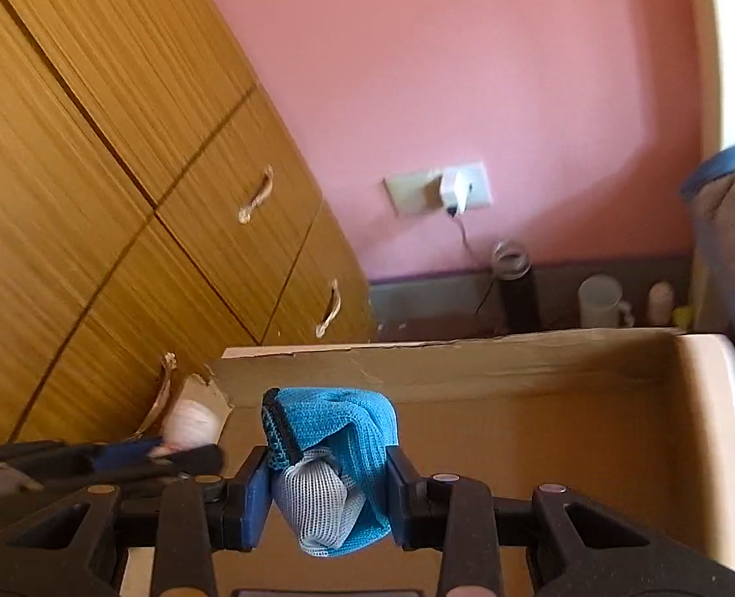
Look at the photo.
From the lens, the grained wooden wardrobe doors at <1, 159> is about 31.3 cm away.
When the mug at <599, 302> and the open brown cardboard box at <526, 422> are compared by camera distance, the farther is the mug.
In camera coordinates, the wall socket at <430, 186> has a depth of 79.7 cm.
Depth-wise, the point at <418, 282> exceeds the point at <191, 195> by 41.4 cm.
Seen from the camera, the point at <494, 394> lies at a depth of 27.0 cm.
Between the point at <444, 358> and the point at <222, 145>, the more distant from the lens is the point at <222, 145>.
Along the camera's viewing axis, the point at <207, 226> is 55.9 cm out.
